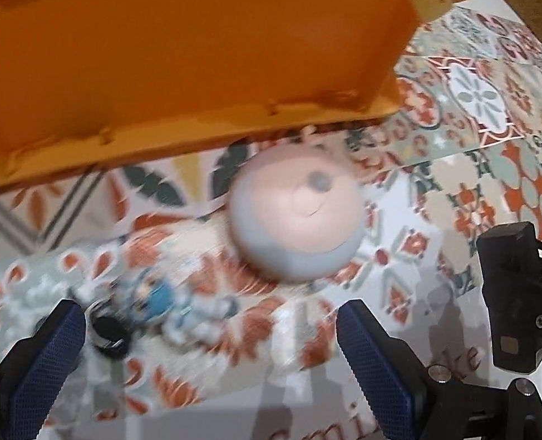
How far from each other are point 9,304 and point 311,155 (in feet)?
0.59

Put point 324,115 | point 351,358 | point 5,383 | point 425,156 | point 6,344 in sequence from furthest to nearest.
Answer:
point 425,156, point 324,115, point 6,344, point 351,358, point 5,383

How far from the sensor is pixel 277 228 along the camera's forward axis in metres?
0.15

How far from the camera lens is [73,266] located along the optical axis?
0.513 feet

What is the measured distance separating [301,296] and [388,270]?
56mm

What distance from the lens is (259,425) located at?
0.489 ft

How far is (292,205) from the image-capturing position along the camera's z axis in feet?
0.51

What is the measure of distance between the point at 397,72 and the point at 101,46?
0.23 meters

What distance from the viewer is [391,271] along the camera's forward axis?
0.19 m

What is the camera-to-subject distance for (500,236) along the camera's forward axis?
0.12 metres

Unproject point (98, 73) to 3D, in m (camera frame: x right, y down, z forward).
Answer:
(-0.072, -0.064, 0.124)

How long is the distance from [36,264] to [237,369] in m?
0.12

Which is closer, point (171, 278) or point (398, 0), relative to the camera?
point (398, 0)

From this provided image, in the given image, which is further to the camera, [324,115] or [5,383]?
[324,115]

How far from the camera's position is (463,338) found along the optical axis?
0.19m

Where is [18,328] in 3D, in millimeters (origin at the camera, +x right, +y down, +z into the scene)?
(-130, 60, 137)

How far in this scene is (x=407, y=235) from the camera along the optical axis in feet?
0.66

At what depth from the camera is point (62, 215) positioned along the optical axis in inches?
6.46

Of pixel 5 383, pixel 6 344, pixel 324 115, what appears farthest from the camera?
pixel 324 115

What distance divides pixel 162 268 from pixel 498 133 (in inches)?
12.02

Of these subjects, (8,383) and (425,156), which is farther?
(425,156)

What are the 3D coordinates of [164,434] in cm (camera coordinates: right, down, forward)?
(-4.7, 10.6, 13.8)

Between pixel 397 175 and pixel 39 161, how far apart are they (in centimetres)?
21.9
